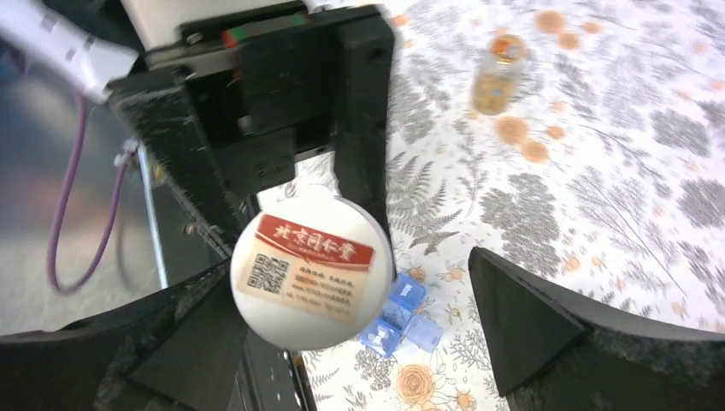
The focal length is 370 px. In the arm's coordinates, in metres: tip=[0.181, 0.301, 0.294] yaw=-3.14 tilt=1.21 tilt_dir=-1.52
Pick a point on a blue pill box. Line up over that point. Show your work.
Blue pill box: pixel (396, 325)
Where the gripper would land: (364, 255)
Gap right in the image: about -0.001 m
Gap up in the image: about -0.020 m
Image right, in the arm's axes = (cos(yaw), sin(yaw)) = (cos(-3.14), sin(-3.14)) = (-1.000, -0.002)
Image up, in the arm's axes = (-sin(yaw), cos(yaw)) = (0.002, -1.000)
Move = gap right * image right + gap up * image up = -0.001 * (-1.000, -0.002) + (-0.020) * (0.002, -1.000) = (0.001, 0.020) m
Target = tip + move = (0.181, 0.301) + (0.001, 0.020) = (0.182, 0.321) m
Distance to move = sqrt(0.001^2 + 0.020^2) = 0.02002 m
Lined up before the move (within 0.02 m)? 0.02002 >= 0.02, so no
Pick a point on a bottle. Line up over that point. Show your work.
Bottle: pixel (502, 62)
Where the gripper would land: (364, 255)
Gap right in the image: about 0.124 m
Gap up in the image: about 0.247 m
Image right, in the arm's axes = (cos(yaw), sin(yaw)) = (cos(-3.14), sin(-3.14)) = (-1.000, -0.002)
Image up, in the arm's axes = (-sin(yaw), cos(yaw)) = (0.002, -1.000)
Move = gap right * image right + gap up * image up = 0.124 * (-1.000, -0.002) + 0.247 * (0.002, -1.000) = (-0.124, -0.247) m
Target = tip + move = (0.181, 0.301) + (-0.124, -0.247) = (0.057, 0.054) m
Distance to move = sqrt((-0.124)^2 + (-0.247)^2) = 0.276 m
Lined up before the move (within 0.02 m)? 0.276 >= 0.02, so no
